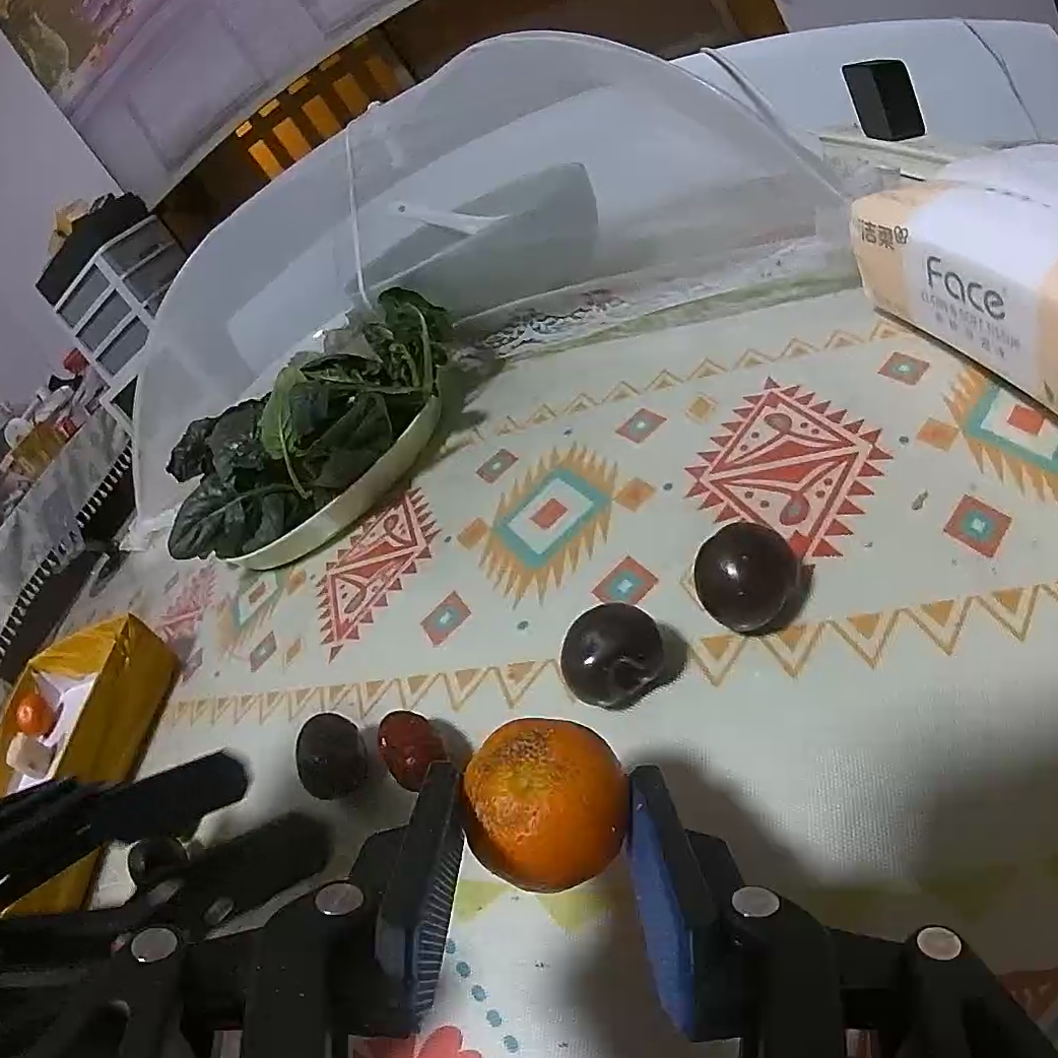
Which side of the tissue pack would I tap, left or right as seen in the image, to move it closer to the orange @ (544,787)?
Right
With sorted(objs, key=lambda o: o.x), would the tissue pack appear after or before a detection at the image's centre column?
After
